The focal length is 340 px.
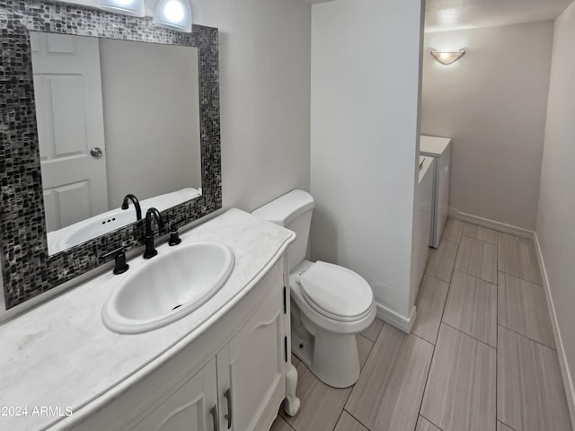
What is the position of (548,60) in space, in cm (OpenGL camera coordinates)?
(231, 137, -306)

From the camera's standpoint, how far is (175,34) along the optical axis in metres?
1.33

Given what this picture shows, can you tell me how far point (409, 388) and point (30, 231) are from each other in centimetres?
181

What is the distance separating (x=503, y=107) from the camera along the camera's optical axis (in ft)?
11.0

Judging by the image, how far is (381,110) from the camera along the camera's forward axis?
6.53 ft

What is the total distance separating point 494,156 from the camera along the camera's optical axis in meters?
3.51

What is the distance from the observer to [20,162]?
95cm

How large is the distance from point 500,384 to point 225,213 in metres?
1.70

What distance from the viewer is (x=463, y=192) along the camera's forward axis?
380 cm

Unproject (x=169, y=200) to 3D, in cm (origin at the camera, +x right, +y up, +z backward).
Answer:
(-49, 6, -144)

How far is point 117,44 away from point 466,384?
221 cm

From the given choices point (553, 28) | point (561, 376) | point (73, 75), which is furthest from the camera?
point (553, 28)

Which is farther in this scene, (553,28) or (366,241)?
(553,28)

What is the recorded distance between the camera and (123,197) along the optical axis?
1262 millimetres

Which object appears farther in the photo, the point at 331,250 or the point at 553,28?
the point at 553,28

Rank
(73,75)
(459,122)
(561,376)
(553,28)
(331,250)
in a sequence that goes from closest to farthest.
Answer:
(73,75)
(561,376)
(331,250)
(553,28)
(459,122)

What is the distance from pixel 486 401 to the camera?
172 cm

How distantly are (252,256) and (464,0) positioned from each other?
7.35 feet

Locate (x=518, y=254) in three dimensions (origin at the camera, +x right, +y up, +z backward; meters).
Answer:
(2.12, -0.36, -3.17)

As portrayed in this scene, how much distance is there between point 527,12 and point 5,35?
330cm

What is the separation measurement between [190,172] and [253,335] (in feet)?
2.43

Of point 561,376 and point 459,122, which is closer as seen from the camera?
point 561,376

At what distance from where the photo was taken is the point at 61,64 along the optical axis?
102cm
